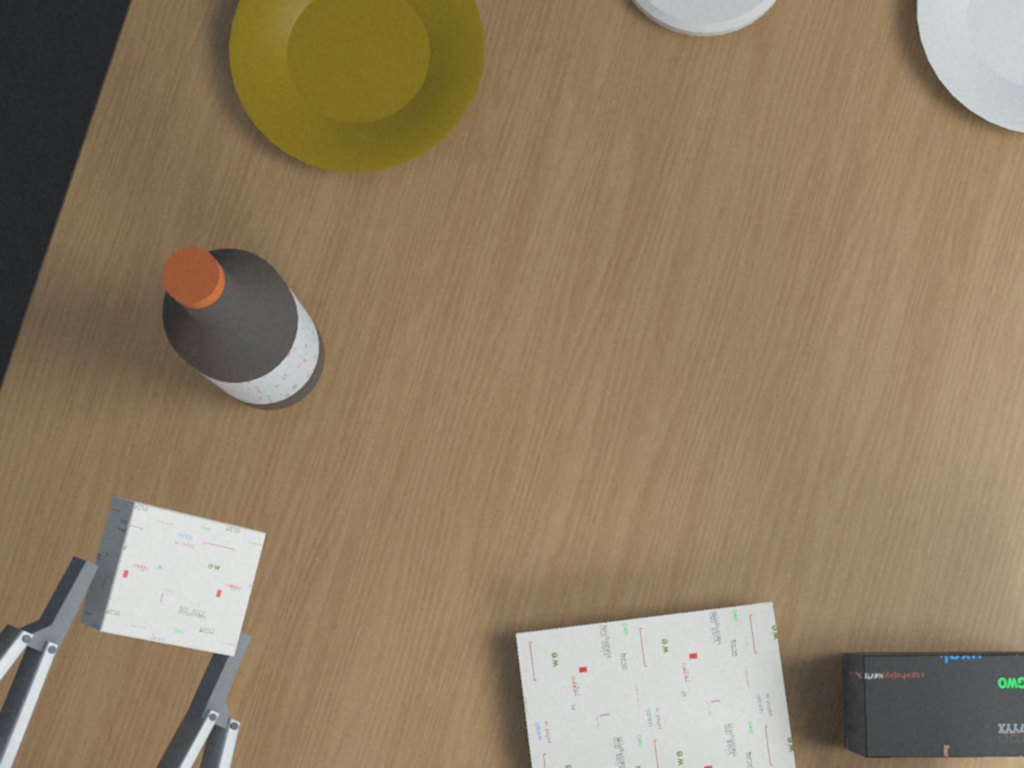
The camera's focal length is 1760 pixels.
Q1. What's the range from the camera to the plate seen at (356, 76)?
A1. 1.24 m.

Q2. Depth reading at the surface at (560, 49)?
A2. 1.25 m.

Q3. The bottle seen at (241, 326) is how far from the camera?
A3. 1.00 m.

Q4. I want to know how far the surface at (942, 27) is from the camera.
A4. 1.24 m.

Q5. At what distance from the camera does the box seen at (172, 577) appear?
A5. 0.94 m.

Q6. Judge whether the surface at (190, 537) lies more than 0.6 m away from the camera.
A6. Yes.

